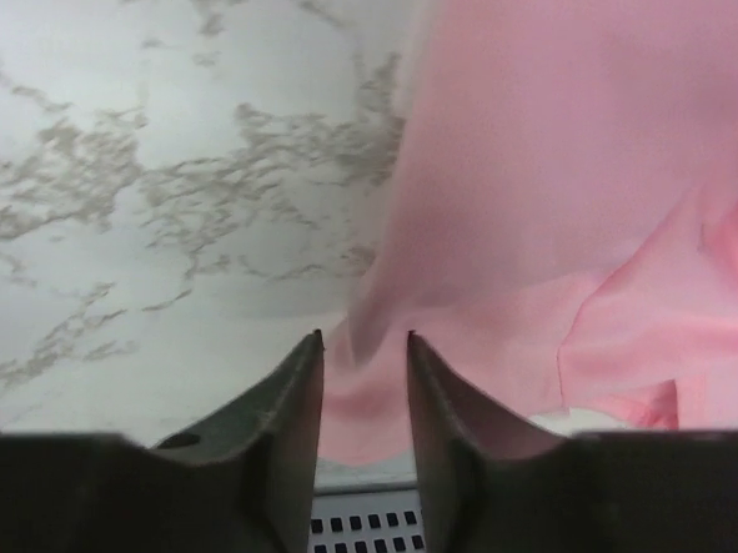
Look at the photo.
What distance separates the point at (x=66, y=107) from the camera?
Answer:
Its depth is about 0.102 m.
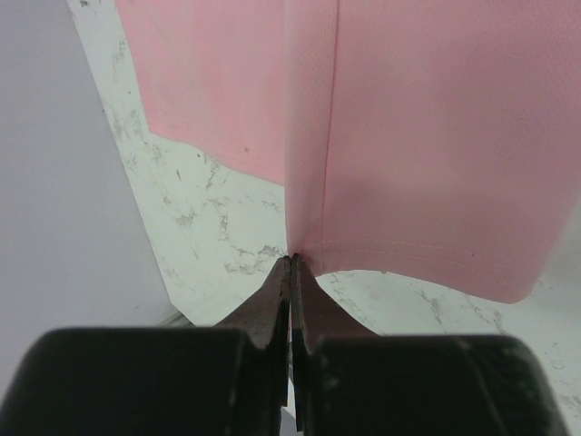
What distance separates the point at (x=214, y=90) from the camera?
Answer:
Its depth is about 0.265 m.
